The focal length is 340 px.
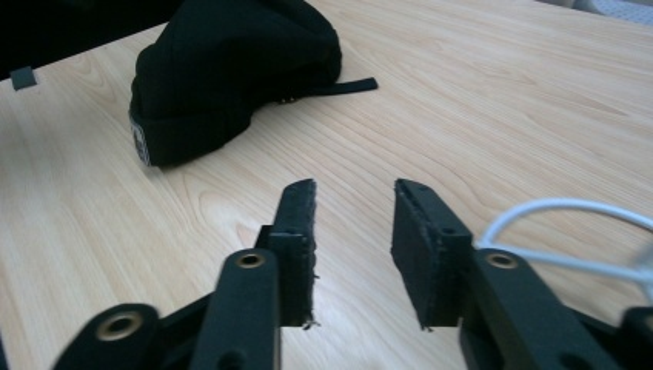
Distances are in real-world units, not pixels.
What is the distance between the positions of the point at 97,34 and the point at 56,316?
0.42 m

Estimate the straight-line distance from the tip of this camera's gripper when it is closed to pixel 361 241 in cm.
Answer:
9.3

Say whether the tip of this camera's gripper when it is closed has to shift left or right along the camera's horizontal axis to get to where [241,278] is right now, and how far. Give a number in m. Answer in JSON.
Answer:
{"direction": "left", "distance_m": 0.025}

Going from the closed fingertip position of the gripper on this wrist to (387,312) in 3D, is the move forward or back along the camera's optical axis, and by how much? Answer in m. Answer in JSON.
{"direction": "forward", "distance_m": 0.059}

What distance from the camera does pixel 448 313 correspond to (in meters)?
0.08

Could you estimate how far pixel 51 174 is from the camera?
25.7 centimetres

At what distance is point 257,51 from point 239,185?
100mm

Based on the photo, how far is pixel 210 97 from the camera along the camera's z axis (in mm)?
244

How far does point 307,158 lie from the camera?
0.25 metres

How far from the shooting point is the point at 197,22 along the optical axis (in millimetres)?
231

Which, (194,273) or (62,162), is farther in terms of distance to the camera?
(62,162)

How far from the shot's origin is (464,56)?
0.34m

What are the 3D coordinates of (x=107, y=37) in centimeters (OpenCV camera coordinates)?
(-30.0, -20.1, 45.5)

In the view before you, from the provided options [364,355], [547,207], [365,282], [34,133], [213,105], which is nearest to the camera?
[364,355]

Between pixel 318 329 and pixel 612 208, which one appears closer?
pixel 318 329

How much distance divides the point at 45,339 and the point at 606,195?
0.34 meters

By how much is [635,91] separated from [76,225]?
44.8 cm

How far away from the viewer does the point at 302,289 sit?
2.87 inches

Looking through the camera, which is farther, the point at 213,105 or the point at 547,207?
the point at 213,105

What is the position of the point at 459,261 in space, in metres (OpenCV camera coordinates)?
(0.030, 0.017, 0.075)

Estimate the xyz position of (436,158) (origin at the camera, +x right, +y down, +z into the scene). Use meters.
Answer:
(0.081, -0.019, 0.244)

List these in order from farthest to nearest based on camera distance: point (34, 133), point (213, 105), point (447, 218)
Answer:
point (34, 133) > point (213, 105) > point (447, 218)

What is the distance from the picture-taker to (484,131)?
0.857 feet

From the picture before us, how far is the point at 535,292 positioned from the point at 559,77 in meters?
0.32

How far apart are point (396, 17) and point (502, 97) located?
0.630 feet

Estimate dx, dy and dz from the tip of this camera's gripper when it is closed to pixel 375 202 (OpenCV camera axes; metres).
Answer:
(0.023, 0.005, 0.108)

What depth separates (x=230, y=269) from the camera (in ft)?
0.21
